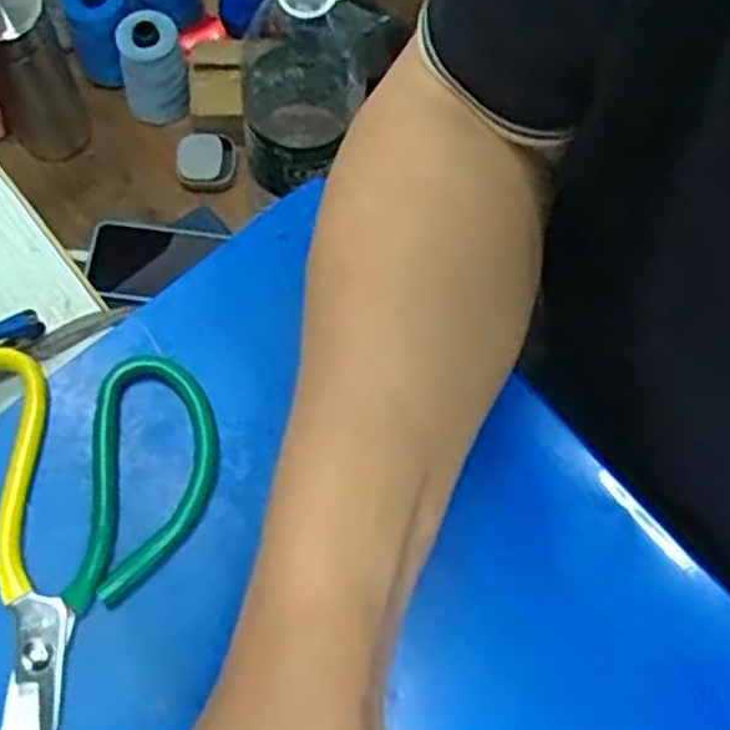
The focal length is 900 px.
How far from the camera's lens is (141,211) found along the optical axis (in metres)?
0.90

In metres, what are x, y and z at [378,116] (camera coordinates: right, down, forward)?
(0.005, -0.097, 0.348)

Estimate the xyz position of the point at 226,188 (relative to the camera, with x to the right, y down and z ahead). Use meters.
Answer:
(-0.141, -0.178, 0.895)

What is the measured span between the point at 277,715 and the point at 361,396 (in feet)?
0.33

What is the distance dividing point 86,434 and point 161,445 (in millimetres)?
32

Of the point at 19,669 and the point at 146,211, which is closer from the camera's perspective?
the point at 19,669

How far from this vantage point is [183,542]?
37.5 centimetres

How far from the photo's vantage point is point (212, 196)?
890 millimetres

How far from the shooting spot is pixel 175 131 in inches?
35.33

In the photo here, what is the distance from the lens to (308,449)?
0.29 metres

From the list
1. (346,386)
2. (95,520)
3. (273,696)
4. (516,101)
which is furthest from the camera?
(95,520)

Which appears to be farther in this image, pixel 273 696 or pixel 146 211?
pixel 146 211

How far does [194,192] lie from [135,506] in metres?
0.56

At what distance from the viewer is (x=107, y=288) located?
2.763ft

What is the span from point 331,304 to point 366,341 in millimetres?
28

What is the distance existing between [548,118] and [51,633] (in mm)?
271

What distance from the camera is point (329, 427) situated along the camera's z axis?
292mm

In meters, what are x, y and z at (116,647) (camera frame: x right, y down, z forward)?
(-0.098, 0.111, 0.361)

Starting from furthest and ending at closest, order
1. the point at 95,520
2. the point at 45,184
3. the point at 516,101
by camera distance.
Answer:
the point at 45,184 → the point at 95,520 → the point at 516,101

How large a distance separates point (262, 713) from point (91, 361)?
7.86 inches

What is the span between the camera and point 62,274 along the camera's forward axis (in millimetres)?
432

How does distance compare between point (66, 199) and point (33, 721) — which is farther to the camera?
point (66, 199)

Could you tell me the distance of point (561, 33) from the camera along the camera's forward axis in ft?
1.00
